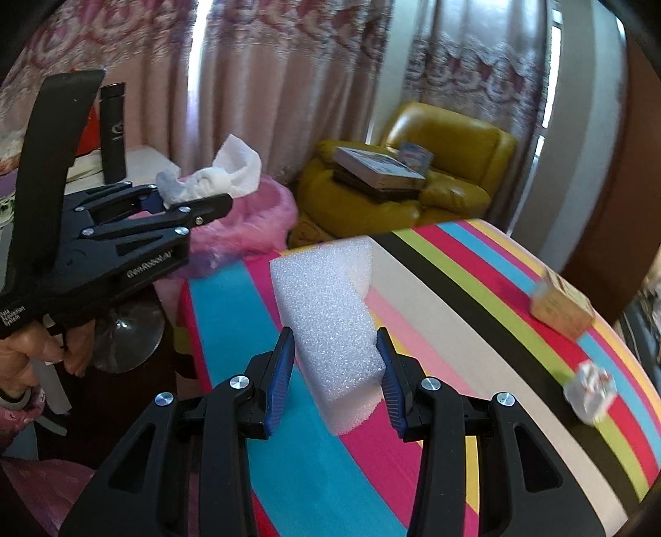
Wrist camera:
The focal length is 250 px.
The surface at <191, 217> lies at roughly thirteen centimetres from the camera.
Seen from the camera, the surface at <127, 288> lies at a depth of nine centimetres.
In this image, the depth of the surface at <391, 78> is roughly one hundred thirty-six centimetres.
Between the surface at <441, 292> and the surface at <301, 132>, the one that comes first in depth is the surface at <441, 292>.
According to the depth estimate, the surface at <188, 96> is sixty-seven centimetres from the camera.
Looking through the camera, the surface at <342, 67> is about one hundred eleven centimetres away.
